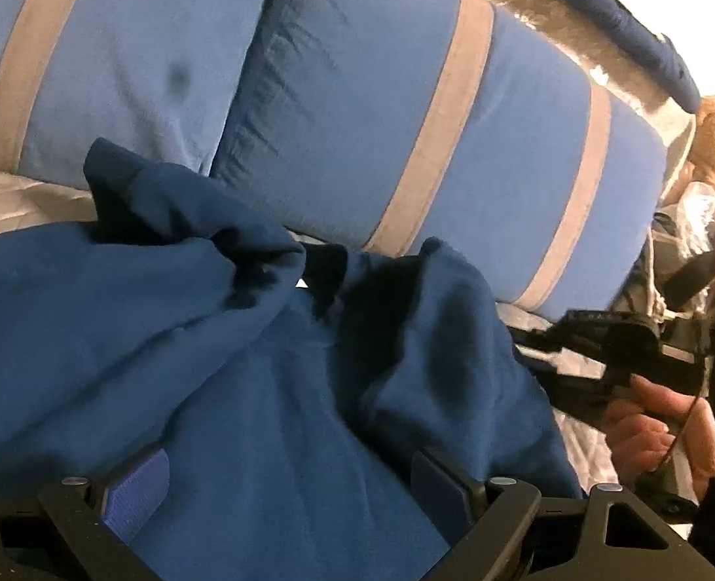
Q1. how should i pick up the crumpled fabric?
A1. pinch a raised fold and lift gently

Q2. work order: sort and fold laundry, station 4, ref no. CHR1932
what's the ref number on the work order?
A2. the ref number is CHR1932.

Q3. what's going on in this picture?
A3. a rumpled dark blue garment is lying on a quilted surface in front of blue cushions with tan stripes, with gripper jaws at the bottom and a hand holding another black device on the right.

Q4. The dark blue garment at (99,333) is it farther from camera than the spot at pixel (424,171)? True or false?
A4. false

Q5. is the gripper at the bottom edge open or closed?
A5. it's open

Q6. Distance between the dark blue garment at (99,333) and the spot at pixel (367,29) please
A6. approx. 325 mm

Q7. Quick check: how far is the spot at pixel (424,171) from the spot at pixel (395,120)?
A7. approx. 54 mm

